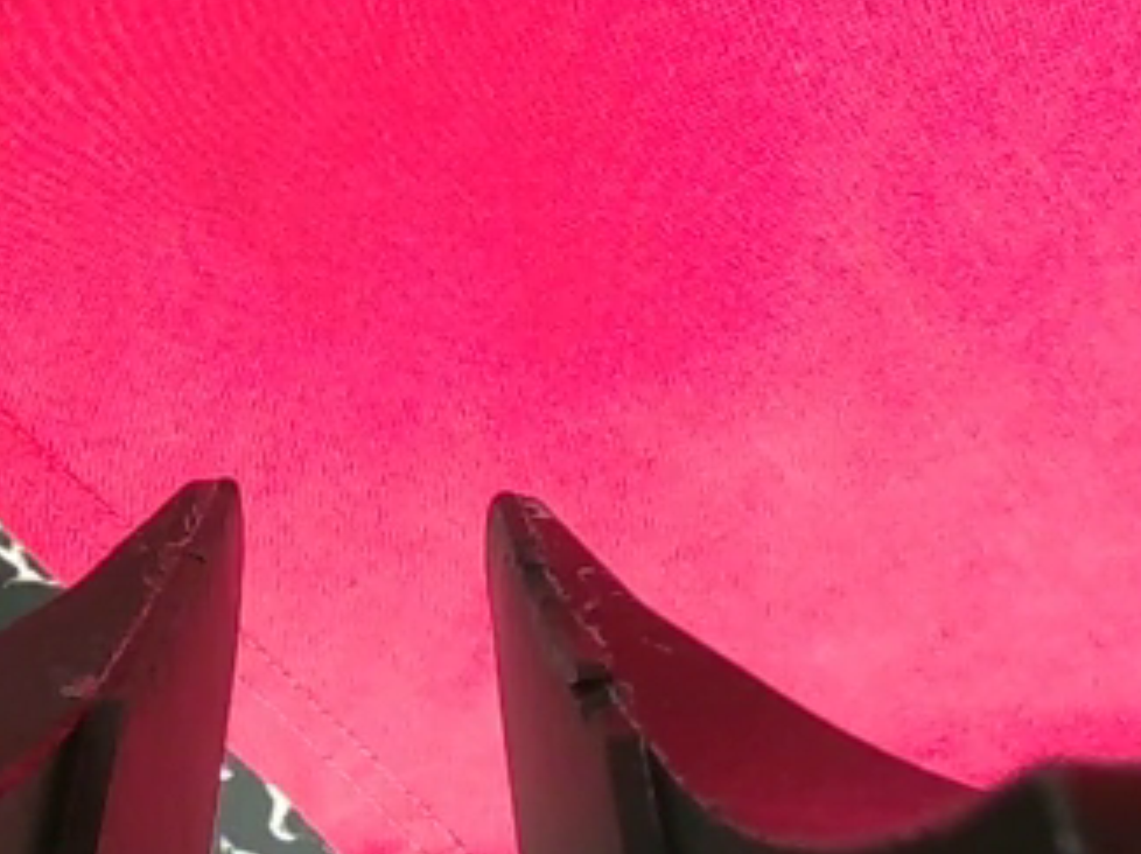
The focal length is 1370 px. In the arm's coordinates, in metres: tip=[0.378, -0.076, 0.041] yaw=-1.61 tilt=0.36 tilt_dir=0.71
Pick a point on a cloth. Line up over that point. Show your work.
Cloth: at (789, 47)
Where the gripper would land: (423, 372)
Offset right in the picture ~ 0.036 m
Offset up in the picture ~ 0.048 m
Picture right, in the arm's axes = (cos(yaw), sin(yaw)) = (cos(-1.61), sin(-1.61)) = (-0.039, -0.999)
Picture up, in the arm's axes = (-sin(yaw), cos(yaw)) = (0.999, -0.039)
Move = offset right * picture right + offset up * picture up = 0.036 * (-0.039, -0.999) + 0.048 * (0.999, -0.039) = (0.047, -0.038) m
New position = tip + move = (0.378, -0.076) + (0.047, -0.038) = (0.425, -0.114) m
Length of the move = sqrt(0.047**2 + (-0.038)**2) = 0.060 m
Lined up to begin with (within 0.02 m)? 0.060 >= 0.02, so no
